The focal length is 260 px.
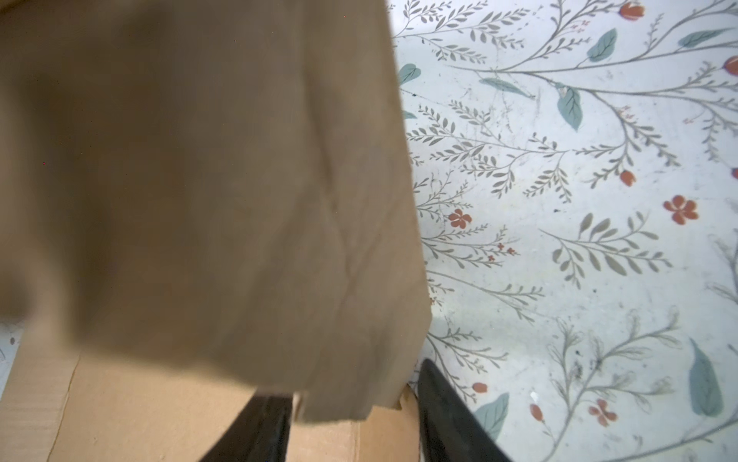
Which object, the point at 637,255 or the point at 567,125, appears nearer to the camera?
the point at 637,255

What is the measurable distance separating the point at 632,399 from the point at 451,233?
0.126 meters

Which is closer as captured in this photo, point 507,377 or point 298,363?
point 298,363

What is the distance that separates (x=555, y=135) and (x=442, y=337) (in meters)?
0.158

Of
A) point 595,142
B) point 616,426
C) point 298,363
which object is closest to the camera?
point 298,363

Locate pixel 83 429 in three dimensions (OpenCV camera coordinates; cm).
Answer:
(-23.2, 16.4, 22.0)

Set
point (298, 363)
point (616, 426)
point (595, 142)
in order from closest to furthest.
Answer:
1. point (298, 363)
2. point (616, 426)
3. point (595, 142)

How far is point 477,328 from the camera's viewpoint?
0.169 metres

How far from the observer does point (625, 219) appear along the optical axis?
165mm

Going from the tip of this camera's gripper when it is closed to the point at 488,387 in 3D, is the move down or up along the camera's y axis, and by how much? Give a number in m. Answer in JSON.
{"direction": "down", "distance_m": 0.043}

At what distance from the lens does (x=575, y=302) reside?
0.160 meters

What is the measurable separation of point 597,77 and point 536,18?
0.231 feet

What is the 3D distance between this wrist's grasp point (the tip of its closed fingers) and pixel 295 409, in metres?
0.025

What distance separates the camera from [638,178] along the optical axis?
6.64 inches

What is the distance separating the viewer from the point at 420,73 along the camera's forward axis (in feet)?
0.758

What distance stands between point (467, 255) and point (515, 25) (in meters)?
0.191

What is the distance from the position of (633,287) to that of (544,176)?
0.261 ft

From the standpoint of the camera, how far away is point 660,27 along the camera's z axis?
0.190 meters

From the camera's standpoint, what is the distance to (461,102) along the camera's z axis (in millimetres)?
214

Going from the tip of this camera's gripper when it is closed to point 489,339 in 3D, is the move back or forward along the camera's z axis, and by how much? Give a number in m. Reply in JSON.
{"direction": "forward", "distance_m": 0.072}

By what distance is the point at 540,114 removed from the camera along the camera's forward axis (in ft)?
0.640

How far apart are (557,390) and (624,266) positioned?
0.082 meters

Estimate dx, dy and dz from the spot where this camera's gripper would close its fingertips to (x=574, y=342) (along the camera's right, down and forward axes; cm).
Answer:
(13.3, 1.5, 6.1)

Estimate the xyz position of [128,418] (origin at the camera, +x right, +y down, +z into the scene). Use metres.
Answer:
(-0.186, 0.149, 0.212)

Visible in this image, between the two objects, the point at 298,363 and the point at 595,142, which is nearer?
the point at 298,363

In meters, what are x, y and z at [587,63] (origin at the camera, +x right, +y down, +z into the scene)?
(0.176, -0.114, 0.196)

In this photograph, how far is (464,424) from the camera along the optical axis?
0.065m
